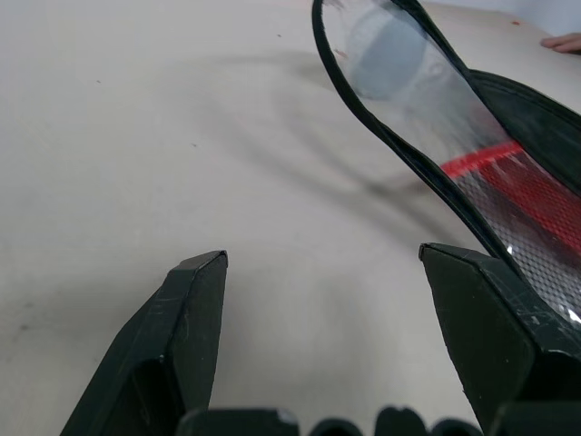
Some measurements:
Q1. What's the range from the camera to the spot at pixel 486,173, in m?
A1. roughly 0.199 metres

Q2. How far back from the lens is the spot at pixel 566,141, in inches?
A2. roughly 10.1 inches

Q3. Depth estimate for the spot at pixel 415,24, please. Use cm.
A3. roughly 21.4 centimetres

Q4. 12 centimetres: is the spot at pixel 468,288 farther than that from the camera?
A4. no

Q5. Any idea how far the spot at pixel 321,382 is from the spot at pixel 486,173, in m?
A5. roughly 0.149 metres

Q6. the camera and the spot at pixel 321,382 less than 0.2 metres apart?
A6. yes

